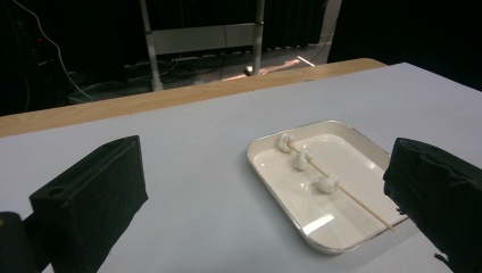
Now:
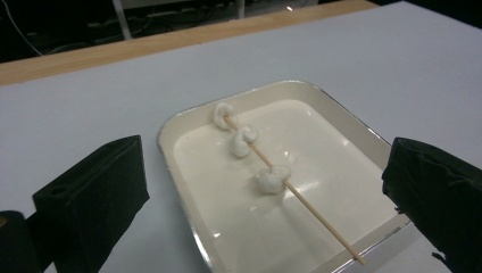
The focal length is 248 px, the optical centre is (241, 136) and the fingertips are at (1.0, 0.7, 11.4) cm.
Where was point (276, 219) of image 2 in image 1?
[331, 209]
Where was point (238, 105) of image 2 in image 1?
[295, 135]
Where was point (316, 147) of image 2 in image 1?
[352, 166]
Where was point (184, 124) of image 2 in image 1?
[260, 147]
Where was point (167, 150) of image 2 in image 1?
[252, 163]
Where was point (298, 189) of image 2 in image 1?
[346, 189]
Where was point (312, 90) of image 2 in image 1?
[345, 128]
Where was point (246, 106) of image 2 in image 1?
[299, 137]
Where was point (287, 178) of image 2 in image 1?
[338, 181]
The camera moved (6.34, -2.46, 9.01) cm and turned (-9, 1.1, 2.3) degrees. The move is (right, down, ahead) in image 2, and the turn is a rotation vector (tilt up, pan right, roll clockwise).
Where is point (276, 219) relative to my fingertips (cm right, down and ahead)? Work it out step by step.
In image 1: (331, 209)
Lens distortion: small
With the camera's turn undone = (331, 209) rotated by (9, -1.1, -2.3) degrees = (325, 164)
Shift in y = 164 - 219 = -55 px
Pixels from centre = 164 - 136 = 28 px
Depth = (focal length * move down - pixels from centre * move ahead) / shift = (248 * (-2.46) - 28 * 9.01) / (-55) = (-610.08 - 252.28) / (-55) = -862.36 / (-55) = 15.7 cm
Right of the camera = (x - centre x) * depth / focal length = (276 - 241) * 15.7 / 248 = 2.2 cm
Down from the camera = (y - centre y) * depth / focal length = (219 - 136) * 15.7 / 248 = 5.3 cm
Offset = (right, down, depth) - fingertips = (2.2, 5.3, 15.7) - (1.0, 0.7, 11.4) = (1.2, 4.6, 4.3) cm
Would the fingertips close on that exact spot? no
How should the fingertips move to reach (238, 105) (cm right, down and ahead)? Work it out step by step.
In image 1: (295, 135)
Lens distortion: small
With the camera's turn undone = (295, 135) rotated by (9, -1.1, -2.3) degrees = (290, 94)
Shift in x = 290 - 238 = 52 px
Pixels from centre = 290 - 241 = 49 px
Depth = (focal length * move right - pixels from centre * move ahead) / shift = (248 * 6.34 - 49 * 9.01) / 52 = (1572.32 - 441.49) / 52 = 1130.83 / 52 = 21.7 cm
Right of the camera = (x - centre x) * depth / focal length = (238 - 241) * 21.7 / 248 = -0.3 cm
Down from the camera = (y - centre y) * depth / focal length = (105 - 136) * 21.7 / 248 = -2.7 cm
Offset = (right, down, depth) - fingertips = (-0.3, -2.7, 21.7) - (1.0, 0.7, 11.4) = (-1.3, -3.4, 10.3) cm
Would the fingertips close on that exact spot? no
